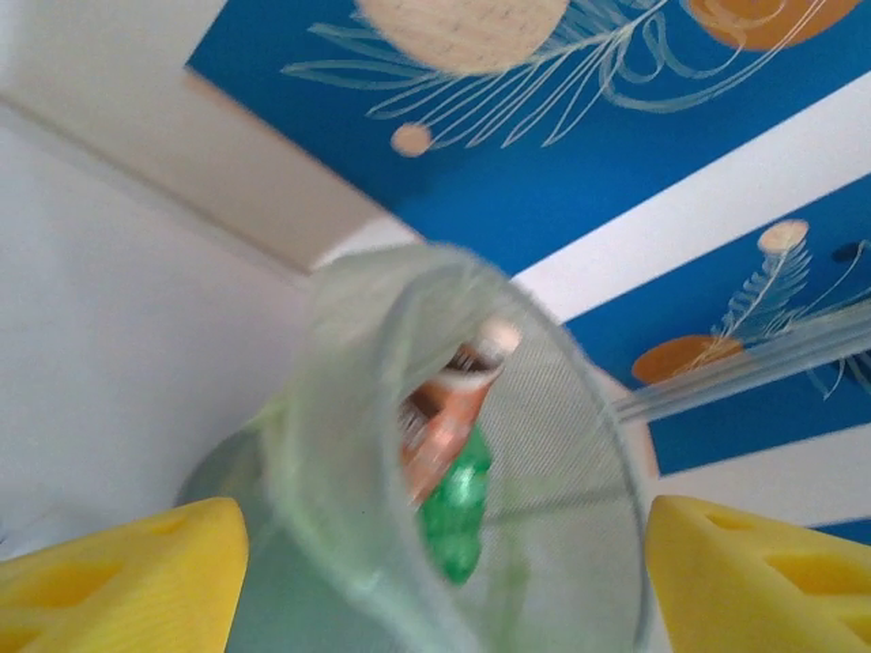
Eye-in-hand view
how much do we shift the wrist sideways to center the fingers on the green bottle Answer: 0.9 centimetres right
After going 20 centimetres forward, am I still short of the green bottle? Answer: Yes
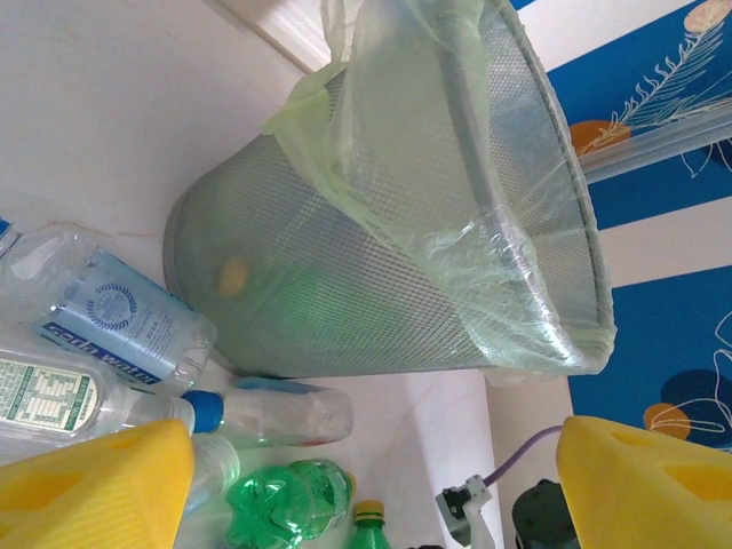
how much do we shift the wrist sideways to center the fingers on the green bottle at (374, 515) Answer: 0.5 centimetres right
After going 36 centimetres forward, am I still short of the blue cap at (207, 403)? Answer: No
